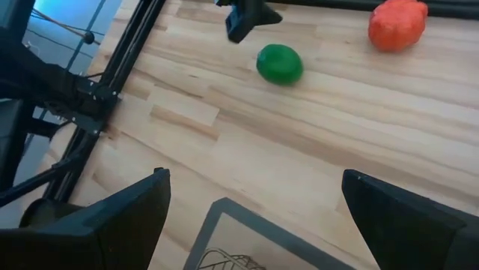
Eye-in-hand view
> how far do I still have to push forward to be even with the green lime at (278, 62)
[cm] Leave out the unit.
33.5
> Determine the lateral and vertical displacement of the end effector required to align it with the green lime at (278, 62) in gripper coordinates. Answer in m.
right 0.058 and up 0.030
